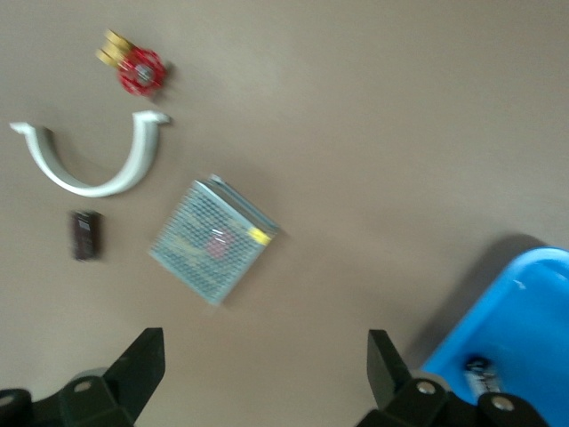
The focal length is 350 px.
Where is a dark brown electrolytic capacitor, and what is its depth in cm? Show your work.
Location: (85, 221)
Edges: (86, 211), (86, 260)
Span in the image = 260 - 211 = 49 px
True span ≈ 6.3 cm
Depth = focal length * true span / span in the image = 350 * 6.3 / 49 = 45.0 cm
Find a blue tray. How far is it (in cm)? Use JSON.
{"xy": [516, 326], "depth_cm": 37.1}
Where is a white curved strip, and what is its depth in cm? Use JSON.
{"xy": [147, 120], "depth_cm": 39.1}
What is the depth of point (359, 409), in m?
0.431
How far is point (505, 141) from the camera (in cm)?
34.3
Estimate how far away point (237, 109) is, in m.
0.388
